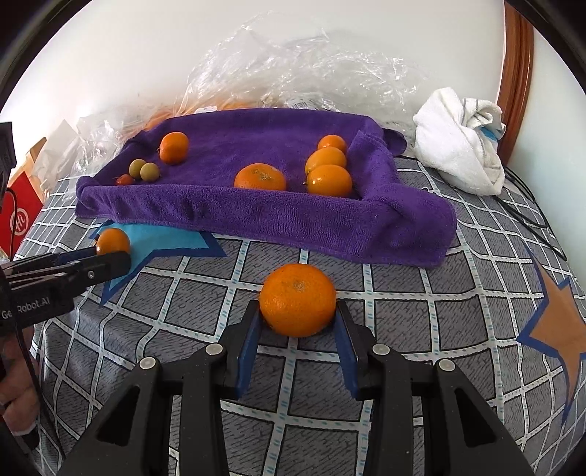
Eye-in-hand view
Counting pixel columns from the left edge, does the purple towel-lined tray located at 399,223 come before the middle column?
no
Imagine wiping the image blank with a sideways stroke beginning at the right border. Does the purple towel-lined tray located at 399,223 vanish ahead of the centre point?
yes
